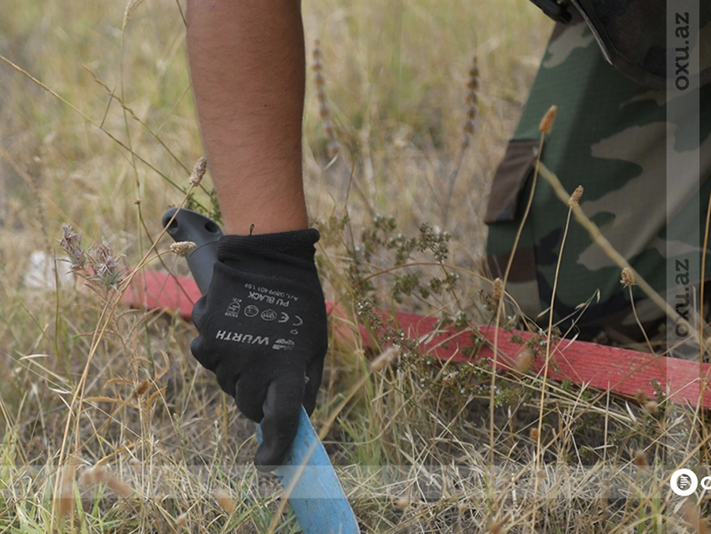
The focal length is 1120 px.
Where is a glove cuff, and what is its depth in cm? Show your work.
Pixel: (270, 248)
Edges: (218, 250), (315, 247)
Size in pixels = sqrt((315 - 218)^2 + (250 - 247)^2) = 97 px
True size ≈ 7.4 cm
Distance = focal length * true size / size in pixels = 1120 * 7.4 / 97 = 85.4 cm
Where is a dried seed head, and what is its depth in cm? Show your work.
Pixel: (324, 104)
Edges: (315, 41), (333, 159)
Size in pixels = sqrt((333 - 315)^2 + (159 - 41)^2) = 119 px
True size ≈ 11.7 cm
Distance = focal length * true size / size in pixels = 1120 * 11.7 / 119 = 110.1 cm
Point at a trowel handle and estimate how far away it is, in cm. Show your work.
Pixel: (198, 236)
Edges: (181, 208), (210, 283)
Size in pixels = sqrt((210 - 181)^2 + (283 - 208)^2) = 80 px
True size ≈ 6.5 cm
Distance = focal length * true size / size in pixels = 1120 * 6.5 / 80 = 91.0 cm
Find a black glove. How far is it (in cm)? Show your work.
Pixel: (265, 331)
Edges: (261, 235), (270, 469)
Size in pixels = sqrt((270 - 261)^2 + (469 - 235)^2) = 234 px
True size ≈ 17.6 cm
Distance = focal length * true size / size in pixels = 1120 * 17.6 / 234 = 84.2 cm
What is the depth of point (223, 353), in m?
0.836
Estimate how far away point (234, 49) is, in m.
0.836
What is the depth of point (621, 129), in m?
1.043
